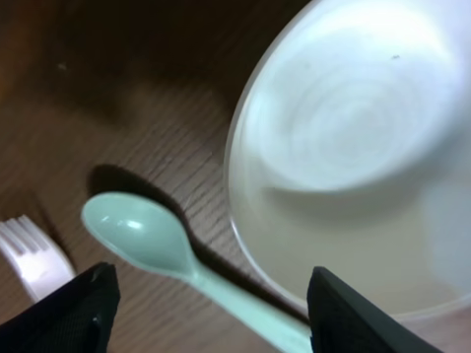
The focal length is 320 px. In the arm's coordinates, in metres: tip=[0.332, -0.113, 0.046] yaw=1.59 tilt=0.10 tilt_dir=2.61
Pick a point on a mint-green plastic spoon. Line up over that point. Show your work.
Mint-green plastic spoon: pixel (144, 235)
Going straight down, the gripper lands at: (202, 205)
Error right in the image ≈ -0.026 m
Error up in the image ≈ -0.010 m
Image right, in the arm's axes = (cos(yaw), sin(yaw)) = (cos(1.59), sin(1.59)) = (-0.019, 1.000)
Image up, in the arm's axes = (-sin(yaw), cos(yaw)) = (-1.000, -0.019)
Move = error right × image right + error up × image up = -0.026 × (-0.019, 1.000) + (-0.010) × (-1.000, -0.019) = (0.010, -0.026) m
New position = tip + move = (0.332, -0.113) + (0.010, -0.026) = (0.342, -0.139) m
Distance to move = √(0.010² + (-0.026)²) = 0.028 m
Lined up before the move (within 0.02 m)? 0.028 ≥ 0.02, so no
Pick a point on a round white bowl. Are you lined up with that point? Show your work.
Round white bowl: pixel (360, 146)
Going straight down, the gripper lands at: (202, 205)
Error right in the image ≈ 0.069 m
Error up in the image ≈ 0.030 m
Image right, in the arm's axes = (cos(yaw), sin(yaw)) = (cos(1.59), sin(1.59)) = (-0.019, 1.000)
Image up, in the arm's axes = (-sin(yaw), cos(yaw)) = (-1.000, -0.019)
Move = error right × image right + error up × image up = 0.069 × (-0.019, 1.000) + 0.030 × (-1.000, -0.019) = (-0.031, 0.068) m
New position = tip + move = (0.332, -0.113) + (-0.031, 0.068) = (0.301, -0.045) m
Distance to move = √((-0.031)² + 0.068²) = 0.075 m
Lined up (within 0.02 m)? 0.075 ≥ 0.02, so no
